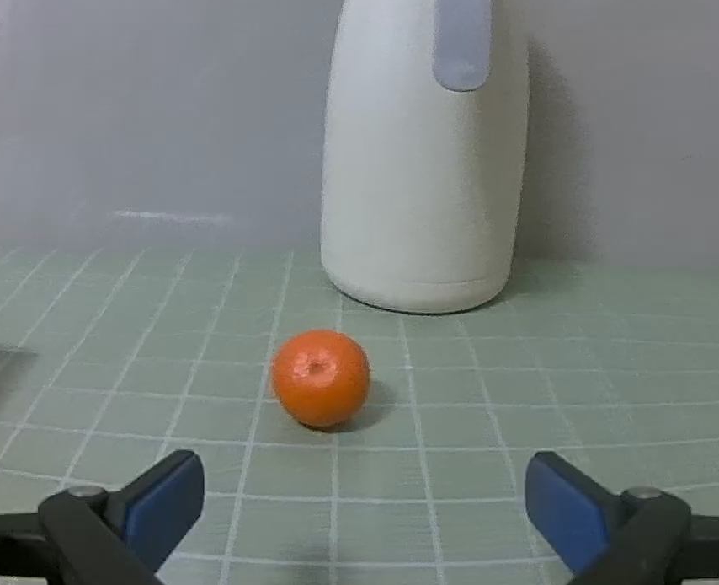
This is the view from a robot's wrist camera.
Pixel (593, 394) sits 0.297 m from the camera.
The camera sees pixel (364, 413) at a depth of 0.277 m.
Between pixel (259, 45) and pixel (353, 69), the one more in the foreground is pixel (353, 69).
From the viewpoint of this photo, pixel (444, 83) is 0.276 m away.
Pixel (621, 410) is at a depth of 0.284 m.
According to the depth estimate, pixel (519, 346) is 0.341 m from the camera.
